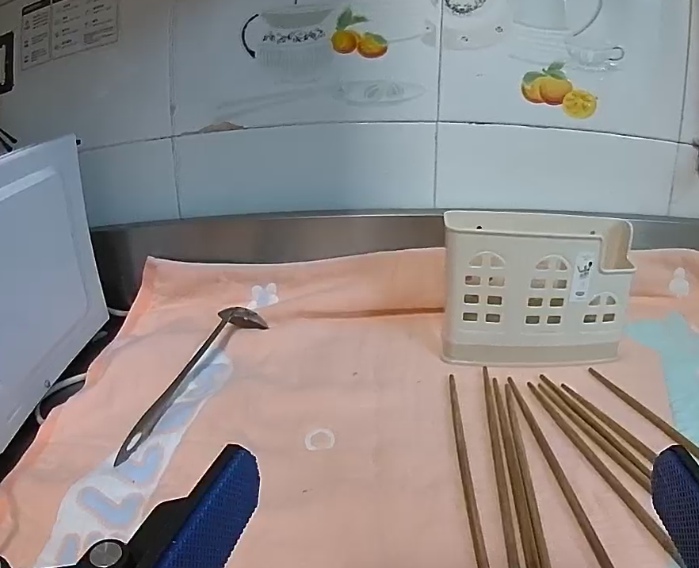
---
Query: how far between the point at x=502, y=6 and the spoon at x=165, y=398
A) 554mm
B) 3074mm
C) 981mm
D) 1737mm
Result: A
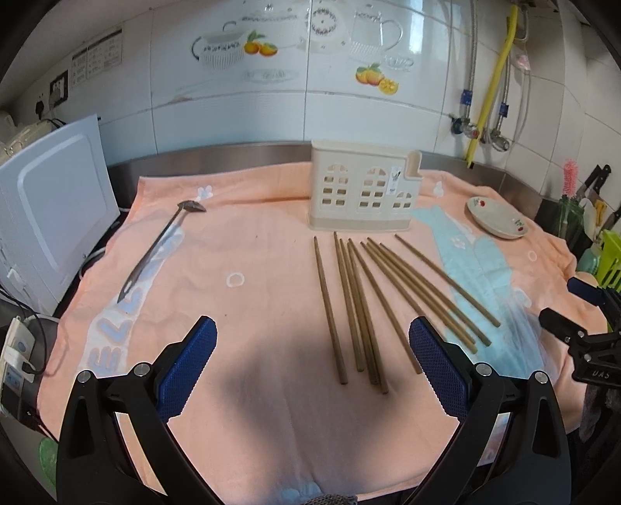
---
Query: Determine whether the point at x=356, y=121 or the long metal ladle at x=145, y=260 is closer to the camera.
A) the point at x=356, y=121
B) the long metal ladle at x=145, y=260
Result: B
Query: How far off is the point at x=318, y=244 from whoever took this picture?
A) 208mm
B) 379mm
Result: B
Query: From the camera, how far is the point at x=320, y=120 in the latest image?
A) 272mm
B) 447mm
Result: B
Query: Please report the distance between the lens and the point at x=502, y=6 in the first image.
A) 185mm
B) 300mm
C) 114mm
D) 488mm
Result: D
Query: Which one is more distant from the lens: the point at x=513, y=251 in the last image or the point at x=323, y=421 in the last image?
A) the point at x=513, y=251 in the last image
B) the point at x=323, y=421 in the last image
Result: A
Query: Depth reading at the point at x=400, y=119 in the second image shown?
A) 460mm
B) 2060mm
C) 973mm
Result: A
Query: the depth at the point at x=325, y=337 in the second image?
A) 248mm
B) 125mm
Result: A
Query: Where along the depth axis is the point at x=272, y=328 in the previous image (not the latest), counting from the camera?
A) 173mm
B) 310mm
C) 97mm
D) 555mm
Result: D
